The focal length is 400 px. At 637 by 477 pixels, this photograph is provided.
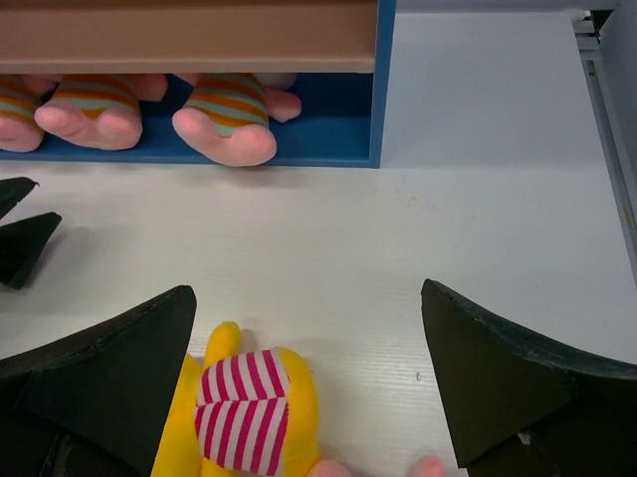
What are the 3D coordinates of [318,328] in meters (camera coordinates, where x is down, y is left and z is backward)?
(0.079, 0.002, -0.356)

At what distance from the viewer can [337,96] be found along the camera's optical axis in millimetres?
448

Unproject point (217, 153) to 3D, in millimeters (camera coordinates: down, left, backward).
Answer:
(-85, 99, -378)

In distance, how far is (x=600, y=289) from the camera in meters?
0.35

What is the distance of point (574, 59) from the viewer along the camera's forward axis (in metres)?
0.46

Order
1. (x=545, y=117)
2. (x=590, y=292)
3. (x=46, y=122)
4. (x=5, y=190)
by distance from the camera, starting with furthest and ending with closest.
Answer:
1. (x=545, y=117)
2. (x=46, y=122)
3. (x=590, y=292)
4. (x=5, y=190)

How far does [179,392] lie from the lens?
27.3 centimetres

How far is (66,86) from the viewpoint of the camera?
39.3 cm

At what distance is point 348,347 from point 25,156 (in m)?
0.43

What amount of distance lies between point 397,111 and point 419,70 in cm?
7.1

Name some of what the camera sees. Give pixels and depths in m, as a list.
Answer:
- yellow bear (254, 407): 0.258 m

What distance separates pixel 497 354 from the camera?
0.277ft

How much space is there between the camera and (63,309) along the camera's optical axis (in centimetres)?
38.2

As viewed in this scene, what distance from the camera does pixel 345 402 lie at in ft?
1.08

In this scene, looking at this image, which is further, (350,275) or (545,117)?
(545,117)

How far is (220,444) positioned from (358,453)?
0.12 metres

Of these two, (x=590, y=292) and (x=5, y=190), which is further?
(x=590, y=292)

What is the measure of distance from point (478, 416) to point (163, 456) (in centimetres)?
23.4
